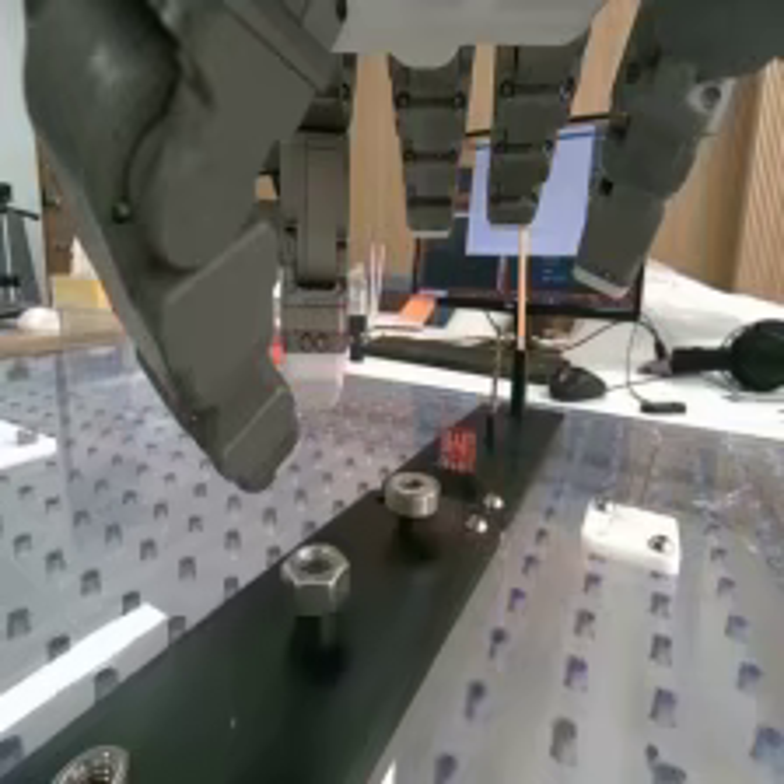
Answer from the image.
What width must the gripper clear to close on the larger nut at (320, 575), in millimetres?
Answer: 19 millimetres
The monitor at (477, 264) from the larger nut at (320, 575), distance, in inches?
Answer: 41.8 inches
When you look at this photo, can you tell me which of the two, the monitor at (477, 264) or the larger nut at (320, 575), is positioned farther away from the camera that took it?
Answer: the monitor
